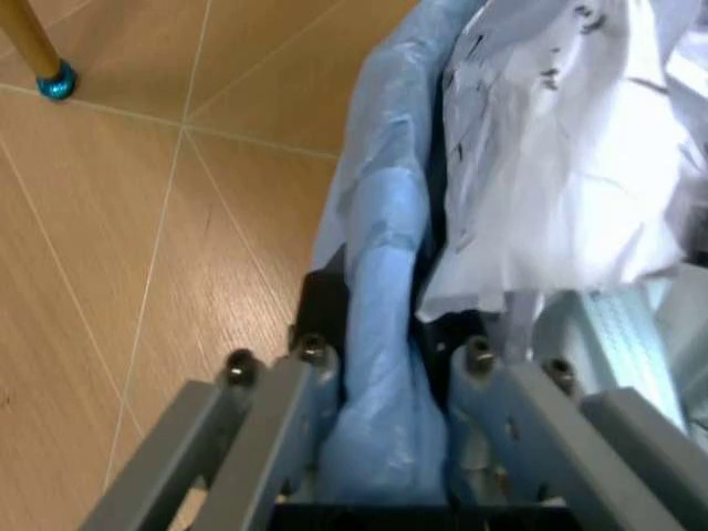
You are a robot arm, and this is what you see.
<question>need distance pixel (164, 106) to pixel (151, 153)
(in cm)</question>
<answer>3.7</answer>
<question>Less than 55 centimeters from the camera: is that where pixel (27, 313) is? Reply YES or NO.</question>
<answer>YES</answer>
<question>Could you work out the distance between pixel (49, 316) and pixel (27, 313)? (in cm)</question>
<answer>1.8</answer>
<question>depth from camera for pixel (152, 174)
(in cm)</question>
<answer>33.2</answer>
<question>Is pixel (164, 106) less than 15 centimeters from the camera? Reply YES or NO.</question>
<answer>NO</answer>
<question>What is the depth value of pixel (252, 260)? (in cm)</question>
<answer>32.6</answer>
<question>Next, the distance between pixel (252, 260) and pixel (152, 174). (in cm)</question>
<answer>11.3</answer>
<question>Find the distance between pixel (125, 379) and the camera. (in cm)</question>
<answer>30.1</answer>
